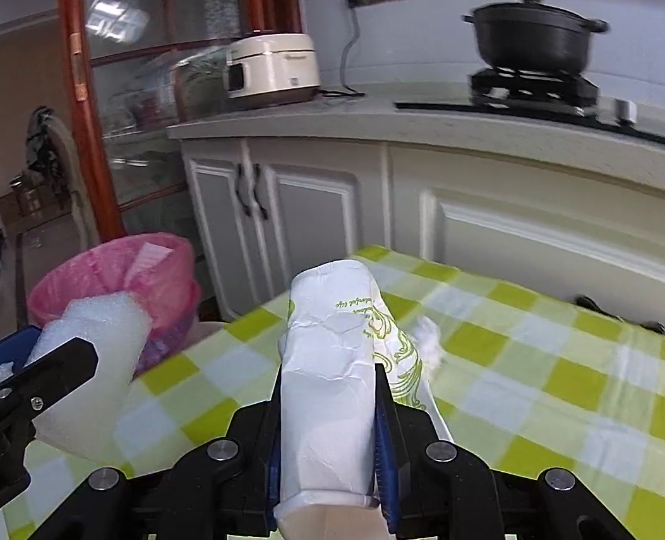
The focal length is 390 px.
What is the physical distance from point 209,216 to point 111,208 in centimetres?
33.3

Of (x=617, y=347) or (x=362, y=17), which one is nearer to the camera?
(x=617, y=347)

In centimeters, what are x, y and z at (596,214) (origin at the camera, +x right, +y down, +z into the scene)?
(29.7, -6.5, 36.3)

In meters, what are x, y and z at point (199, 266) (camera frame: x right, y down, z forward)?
(-0.505, -0.015, 1.429)

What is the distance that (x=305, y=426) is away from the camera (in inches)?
3.58

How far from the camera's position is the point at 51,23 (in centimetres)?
319.9

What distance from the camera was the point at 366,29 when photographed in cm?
107.5

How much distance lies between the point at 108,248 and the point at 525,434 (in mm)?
595

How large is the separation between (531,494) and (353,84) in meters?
1.329

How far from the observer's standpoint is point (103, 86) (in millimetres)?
948

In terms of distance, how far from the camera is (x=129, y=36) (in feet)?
3.109

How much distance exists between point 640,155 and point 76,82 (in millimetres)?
1274

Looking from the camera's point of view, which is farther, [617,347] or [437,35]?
[437,35]

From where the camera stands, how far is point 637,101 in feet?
2.055

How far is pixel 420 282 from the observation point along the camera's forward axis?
479mm

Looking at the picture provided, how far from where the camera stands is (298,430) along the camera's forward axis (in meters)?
0.090

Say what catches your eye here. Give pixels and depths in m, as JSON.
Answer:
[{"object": "table", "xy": [612, 433], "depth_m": 0.234}, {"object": "foam sheet", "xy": [109, 339], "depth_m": 0.157}, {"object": "crumpled white tissue", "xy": [426, 335], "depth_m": 0.318}]

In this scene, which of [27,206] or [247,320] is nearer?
[247,320]
